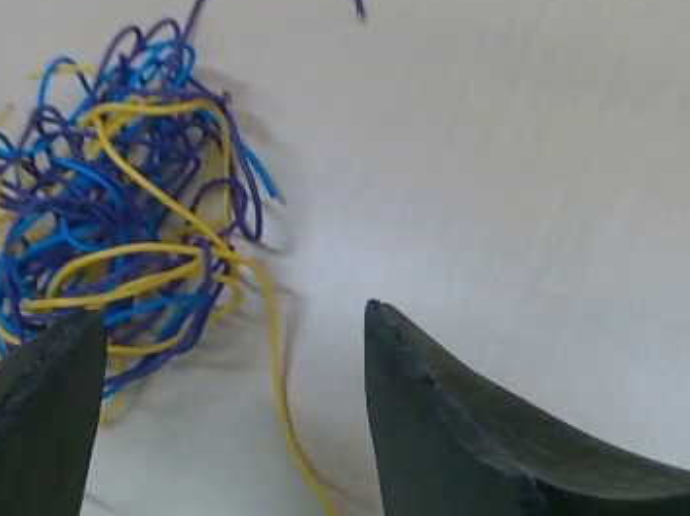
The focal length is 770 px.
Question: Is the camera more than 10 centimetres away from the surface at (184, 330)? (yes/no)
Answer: Yes.

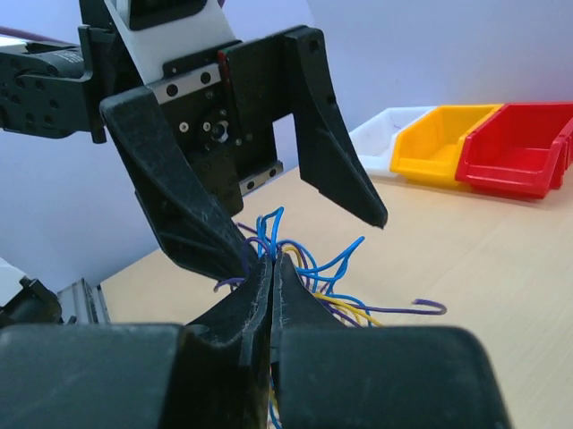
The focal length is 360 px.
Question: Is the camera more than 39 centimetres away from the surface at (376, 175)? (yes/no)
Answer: Yes.

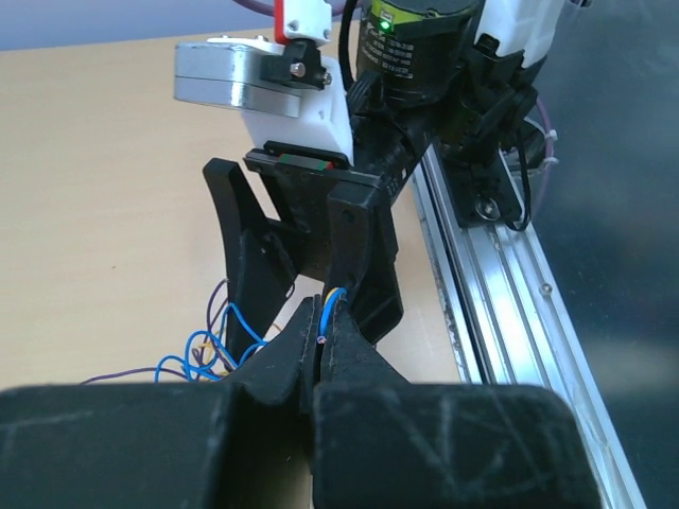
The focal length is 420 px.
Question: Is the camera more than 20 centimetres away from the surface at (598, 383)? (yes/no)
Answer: Yes.

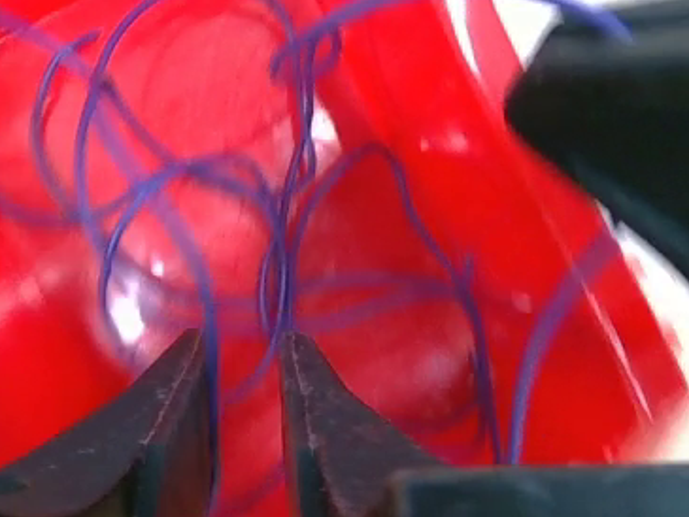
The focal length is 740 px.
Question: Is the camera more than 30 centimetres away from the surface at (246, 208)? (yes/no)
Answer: No.

